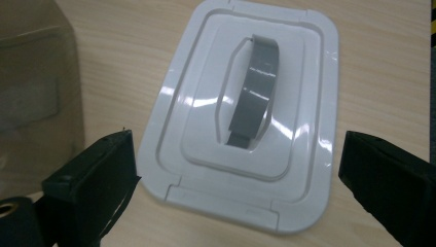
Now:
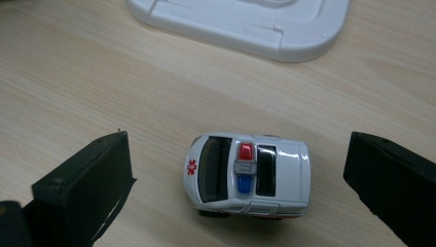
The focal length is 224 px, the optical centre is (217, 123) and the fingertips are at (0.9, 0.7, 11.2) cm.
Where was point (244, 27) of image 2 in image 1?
[245, 209]
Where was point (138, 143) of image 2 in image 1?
out of view
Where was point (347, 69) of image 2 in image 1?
[336, 237]
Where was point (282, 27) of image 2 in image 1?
[277, 209]
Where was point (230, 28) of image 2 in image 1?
[234, 211]
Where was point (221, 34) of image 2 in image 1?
[227, 217]
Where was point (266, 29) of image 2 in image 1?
[264, 210]
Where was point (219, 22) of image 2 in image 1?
[224, 205]
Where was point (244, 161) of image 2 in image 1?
out of view
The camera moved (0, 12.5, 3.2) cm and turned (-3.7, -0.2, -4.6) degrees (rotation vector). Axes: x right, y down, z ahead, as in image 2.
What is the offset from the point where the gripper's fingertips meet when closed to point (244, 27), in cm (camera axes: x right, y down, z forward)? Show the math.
Match in image 1: (245, 209)
Lens distortion: small
Without the rotation = (245, 209) rotated by (3.7, 0.2, 4.6) degrees = (239, 195)
Shift in y = 195 - 27 = 168 px
Pixels from centre = 195 - 123 = 72 px
Depth = (focal length * move down - pixels from centre * move ahead) / shift = (224 * 12.5 - 72 * 3.2) / 168 = (2800 - 230.4) / 168 = 2569.6 / 168 = 15.3 cm
Right of the camera = (x - centre x) * depth / focal length = (244 - 217) * 15.3 / 224 = 1.8 cm
Down from the camera = (y - centre y) * depth / focal length = (27 - 123) * 15.3 / 224 = -6.6 cm
Offset = (right, down, depth) - fingertips = (1.8, -6.6, 15.3) - (0.9, 0.7, 11.2) = (0.9, -7.3, 4.1) cm
Between the fingers? no
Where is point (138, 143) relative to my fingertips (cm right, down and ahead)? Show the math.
Match in image 1: out of view, so can't triangulate
Estimated depth ~ 13.8 cm
Right of the camera = (x - centre x) * depth / focal length = (138 - 217) * 13.8 / 224 = -4.9 cm
Down from the camera = (y - centre y) * depth / focal length = (143 - 123) * 13.8 / 224 = 1.2 cm
Offset = (right, down, depth) - fingertips = (-4.9, 1.2, 13.8) - (0.9, 0.7, 11.2) = (-5.8, 0.5, 2.6) cm
Between the fingers? no
